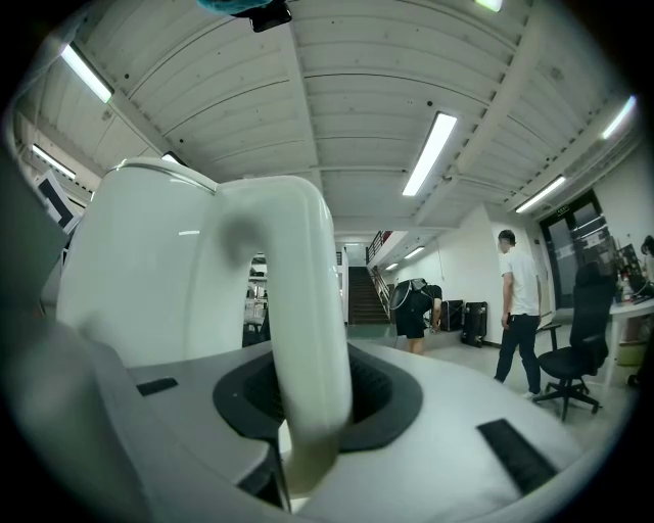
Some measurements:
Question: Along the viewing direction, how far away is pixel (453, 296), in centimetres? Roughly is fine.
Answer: 308 cm

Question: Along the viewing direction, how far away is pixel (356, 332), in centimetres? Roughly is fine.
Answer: 332 cm

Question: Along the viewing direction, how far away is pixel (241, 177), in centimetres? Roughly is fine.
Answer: 203 cm

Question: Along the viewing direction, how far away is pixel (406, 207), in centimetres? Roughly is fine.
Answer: 270 cm

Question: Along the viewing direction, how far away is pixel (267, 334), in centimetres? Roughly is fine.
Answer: 185 cm

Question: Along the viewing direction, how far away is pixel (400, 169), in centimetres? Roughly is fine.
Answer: 180 cm

